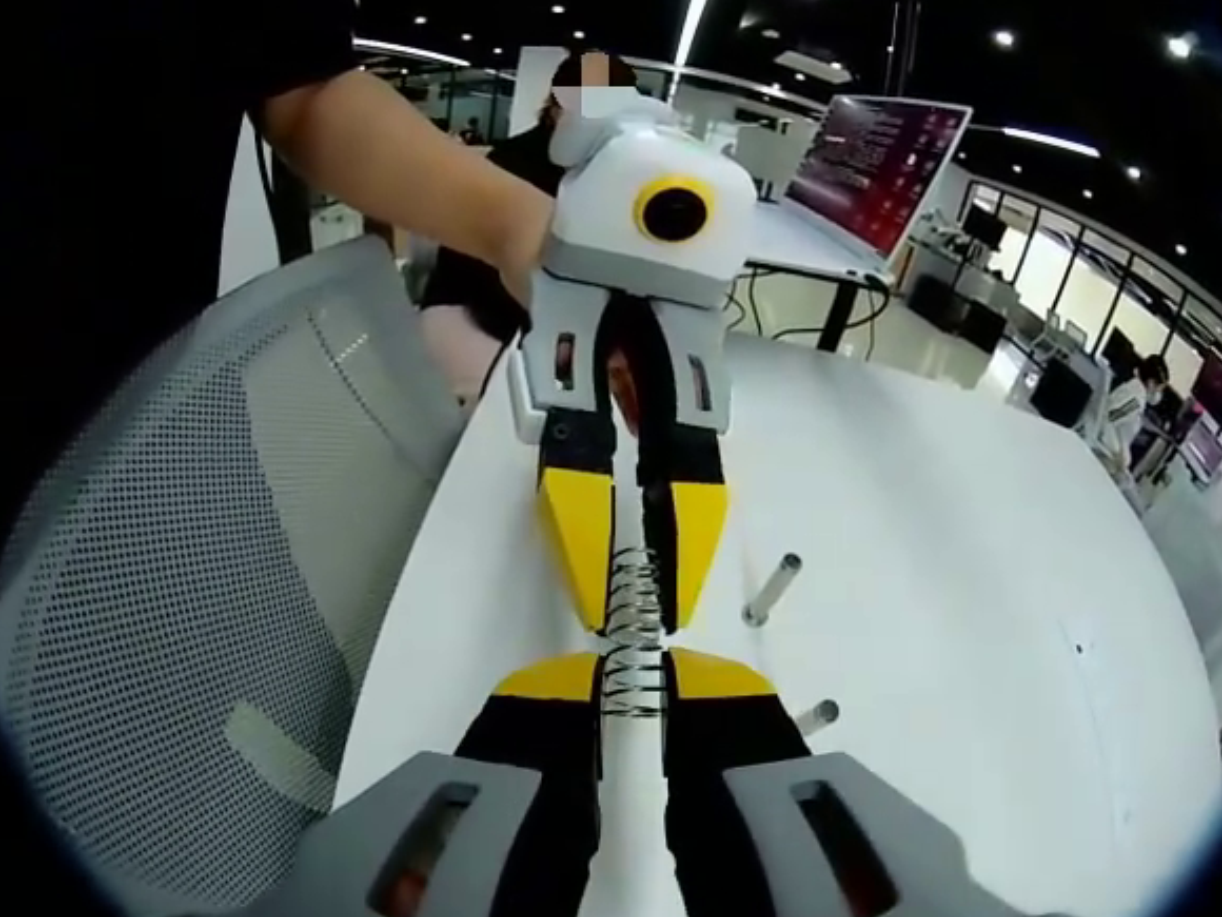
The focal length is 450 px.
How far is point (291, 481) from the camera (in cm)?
19.8
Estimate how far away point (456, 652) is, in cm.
21.3
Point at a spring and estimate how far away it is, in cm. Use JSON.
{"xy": [631, 684], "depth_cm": 11.3}
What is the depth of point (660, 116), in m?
0.141
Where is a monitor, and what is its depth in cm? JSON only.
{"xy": [879, 152], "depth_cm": 39.8}
